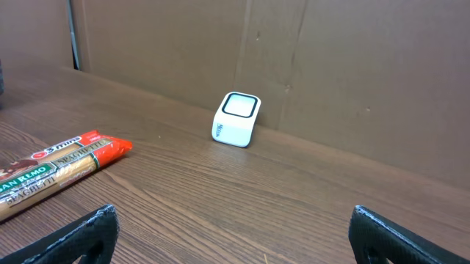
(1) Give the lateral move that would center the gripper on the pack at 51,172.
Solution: 254 mm left
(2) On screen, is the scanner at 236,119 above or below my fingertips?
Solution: above
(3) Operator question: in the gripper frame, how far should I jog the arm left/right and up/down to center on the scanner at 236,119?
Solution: 6 mm right, 121 mm down
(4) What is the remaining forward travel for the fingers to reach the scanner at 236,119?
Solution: approximately 412 mm
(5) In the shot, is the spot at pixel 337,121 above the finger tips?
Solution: yes
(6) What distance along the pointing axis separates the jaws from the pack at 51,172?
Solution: approximately 201 mm
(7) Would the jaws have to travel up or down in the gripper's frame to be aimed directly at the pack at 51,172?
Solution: down
